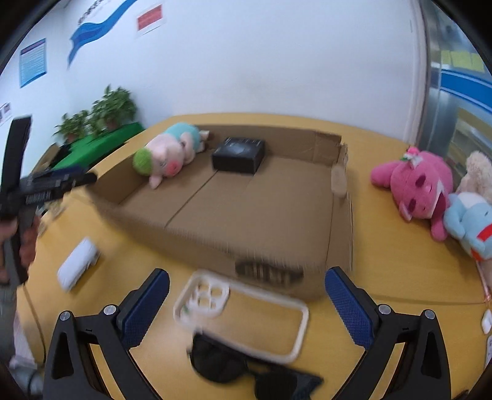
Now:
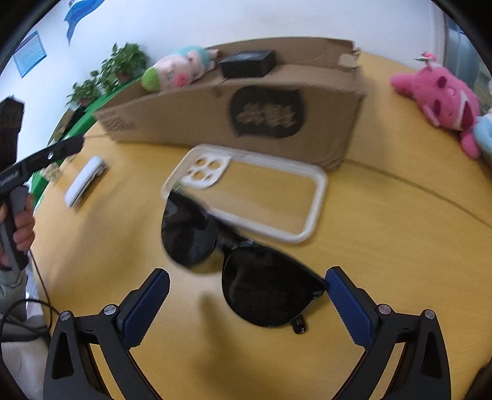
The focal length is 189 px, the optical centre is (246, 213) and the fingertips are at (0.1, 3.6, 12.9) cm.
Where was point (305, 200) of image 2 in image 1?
[293, 329]
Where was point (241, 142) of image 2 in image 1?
[238, 275]
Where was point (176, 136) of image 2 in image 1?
[174, 250]
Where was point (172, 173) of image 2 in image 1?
[179, 297]
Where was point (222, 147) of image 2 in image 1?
[220, 276]
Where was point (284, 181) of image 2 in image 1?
[276, 314]
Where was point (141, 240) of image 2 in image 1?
[154, 350]
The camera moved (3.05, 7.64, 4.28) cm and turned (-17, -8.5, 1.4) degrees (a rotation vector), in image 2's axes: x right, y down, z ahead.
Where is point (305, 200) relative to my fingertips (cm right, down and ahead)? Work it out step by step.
Same point in image 1: (293, 329)
Lens distortion: too large to triangulate
Estimated depth ≈ 13.9 cm
Right of the camera ≈ 4.5 cm
Down from the camera ≈ -1.0 cm
From the fingertips = (right, down, depth) - fingertips = (4.5, -1.0, 13.9) - (0.1, 3.6, 12.9) = (4.4, -4.6, 1.0) cm
Between the fingers? no
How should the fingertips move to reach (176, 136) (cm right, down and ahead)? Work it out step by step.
Same point in image 1: (174, 250)
Lens distortion: too large to triangulate
Estimated depth ≈ 20.9 cm
Right of the camera ≈ -8.6 cm
Down from the camera ≈ -9.6 cm
From the fingertips = (right, down, depth) - fingertips = (-8.6, -9.6, 20.9) - (0.1, 3.6, 12.9) = (-8.7, -13.2, 8.0) cm
Between the fingers? no
